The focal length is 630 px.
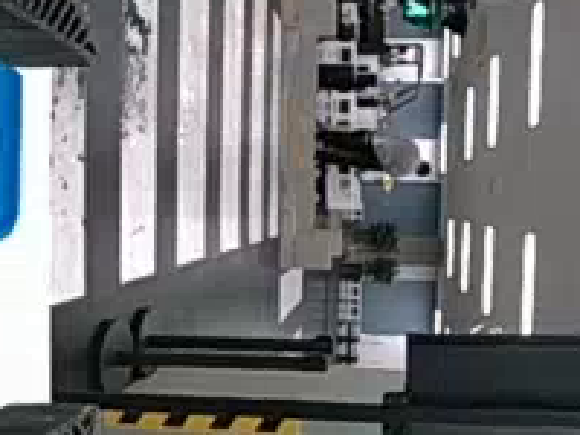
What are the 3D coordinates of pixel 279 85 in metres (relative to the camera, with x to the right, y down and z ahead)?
(-0.096, -1.341, 6.445)

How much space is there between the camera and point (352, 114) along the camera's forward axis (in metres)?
9.443

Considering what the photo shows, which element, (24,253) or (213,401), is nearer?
(24,253)

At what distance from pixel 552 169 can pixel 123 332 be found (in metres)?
4.454

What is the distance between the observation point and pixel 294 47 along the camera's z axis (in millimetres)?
7114

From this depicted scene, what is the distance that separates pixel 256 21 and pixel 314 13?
166.8 cm

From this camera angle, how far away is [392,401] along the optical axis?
163.1 cm

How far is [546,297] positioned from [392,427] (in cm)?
456.0

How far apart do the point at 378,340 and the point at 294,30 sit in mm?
6444

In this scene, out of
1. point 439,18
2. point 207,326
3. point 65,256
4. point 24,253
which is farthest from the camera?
point 439,18

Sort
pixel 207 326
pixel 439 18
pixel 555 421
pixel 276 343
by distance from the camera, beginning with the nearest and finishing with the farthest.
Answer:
pixel 555 421, pixel 276 343, pixel 207 326, pixel 439 18

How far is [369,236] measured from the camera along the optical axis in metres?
12.009

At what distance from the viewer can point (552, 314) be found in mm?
5419

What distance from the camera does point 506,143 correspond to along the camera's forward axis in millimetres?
7587

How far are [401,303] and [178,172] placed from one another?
29.848 ft

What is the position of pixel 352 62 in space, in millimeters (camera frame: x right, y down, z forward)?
(921, -2271, 9221)

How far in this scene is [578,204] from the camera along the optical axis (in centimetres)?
494.0

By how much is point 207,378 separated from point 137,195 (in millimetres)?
876

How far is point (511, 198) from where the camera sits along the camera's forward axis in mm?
7144

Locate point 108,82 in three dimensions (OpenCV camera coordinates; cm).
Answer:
(-70.6, -52.7, 250.6)

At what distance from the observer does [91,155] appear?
2.390m

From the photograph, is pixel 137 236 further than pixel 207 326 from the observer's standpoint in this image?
No

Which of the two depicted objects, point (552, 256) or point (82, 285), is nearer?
point (82, 285)
